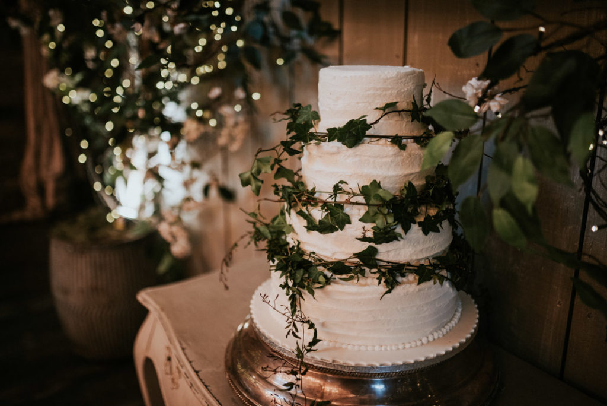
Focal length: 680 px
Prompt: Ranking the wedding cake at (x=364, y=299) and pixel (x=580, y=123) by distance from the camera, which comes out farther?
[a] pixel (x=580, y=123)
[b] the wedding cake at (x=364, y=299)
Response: [b] the wedding cake at (x=364, y=299)

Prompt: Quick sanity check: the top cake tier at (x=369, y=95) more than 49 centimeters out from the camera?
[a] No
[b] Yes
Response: [b] Yes

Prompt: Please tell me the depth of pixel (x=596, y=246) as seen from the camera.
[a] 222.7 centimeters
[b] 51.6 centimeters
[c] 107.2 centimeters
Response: [c] 107.2 centimeters

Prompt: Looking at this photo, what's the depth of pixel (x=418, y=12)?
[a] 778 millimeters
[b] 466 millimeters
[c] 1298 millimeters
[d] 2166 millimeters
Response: [c] 1298 millimeters

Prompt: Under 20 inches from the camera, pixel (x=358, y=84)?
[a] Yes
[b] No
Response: [b] No

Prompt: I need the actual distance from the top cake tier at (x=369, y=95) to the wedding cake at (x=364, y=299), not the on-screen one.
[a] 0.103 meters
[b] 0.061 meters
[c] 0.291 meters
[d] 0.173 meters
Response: [c] 0.291 meters

